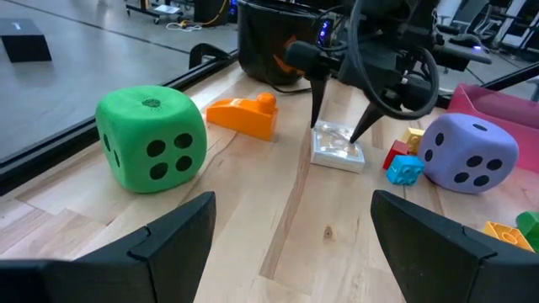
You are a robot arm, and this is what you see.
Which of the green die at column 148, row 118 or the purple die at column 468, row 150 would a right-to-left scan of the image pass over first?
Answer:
the purple die
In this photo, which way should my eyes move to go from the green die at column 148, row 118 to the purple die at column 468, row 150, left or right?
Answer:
right
